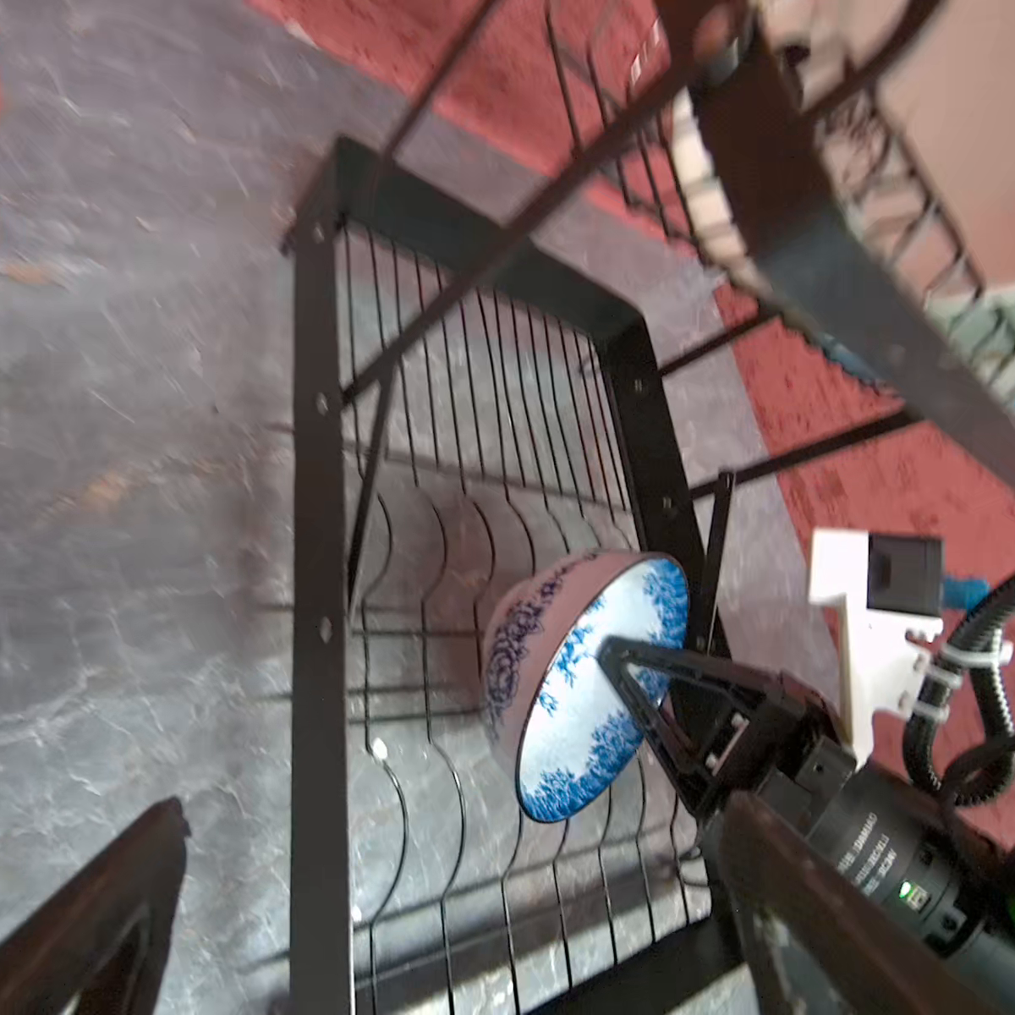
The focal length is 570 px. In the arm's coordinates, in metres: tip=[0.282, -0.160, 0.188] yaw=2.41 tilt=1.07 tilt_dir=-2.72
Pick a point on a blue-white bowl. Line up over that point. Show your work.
Blue-white bowl: at (563, 731)
Where the gripper would land: (173, 822)
Error right in the picture ≈ 0.154 m
Error up in the picture ≈ 0.035 m
Picture right, in the arm's axes = (cos(yaw), sin(yaw)) = (cos(2.41), sin(2.41)) = (-0.744, 0.668)
Picture up, in the arm's axes = (-sin(yaw), cos(yaw)) = (-0.668, -0.744)
Move = error right * picture right + error up * picture up = 0.154 * (-0.744, 0.668) + 0.035 * (-0.668, -0.744) = (-0.138, 0.077) m
New position = tip + move = (0.282, -0.160) + (-0.138, 0.077) = (0.144, -0.083) m
Distance to move = sqrt((-0.138)^2 + 0.077^2) = 0.158 m
Lined up before the move (within 0.02 m)? 0.158 >= 0.02, so no
